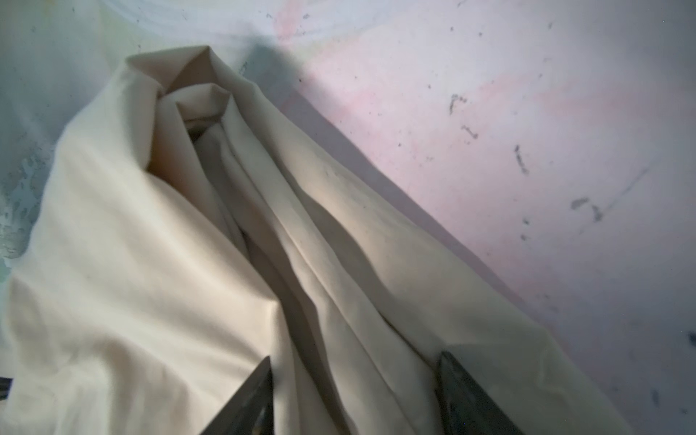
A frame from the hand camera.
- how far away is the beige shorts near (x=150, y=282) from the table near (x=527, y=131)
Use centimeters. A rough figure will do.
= 15
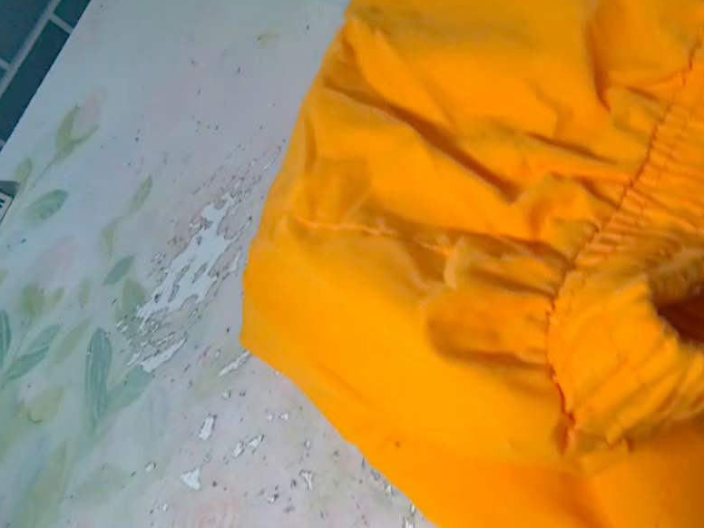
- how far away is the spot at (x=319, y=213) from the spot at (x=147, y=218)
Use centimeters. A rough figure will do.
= 27
